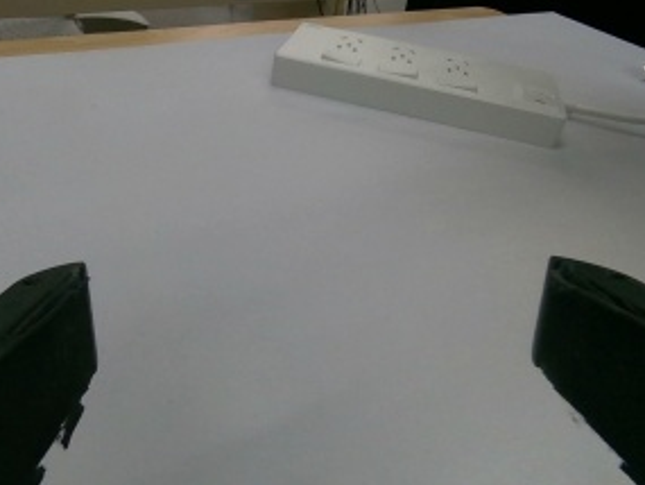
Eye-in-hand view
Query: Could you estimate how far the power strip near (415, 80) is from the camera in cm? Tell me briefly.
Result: Looks like 37.2 cm.
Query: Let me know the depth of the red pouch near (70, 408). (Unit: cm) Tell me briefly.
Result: I don't see a red pouch.
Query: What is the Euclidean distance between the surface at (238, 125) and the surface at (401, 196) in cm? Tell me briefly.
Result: I'd say 12.1 cm.
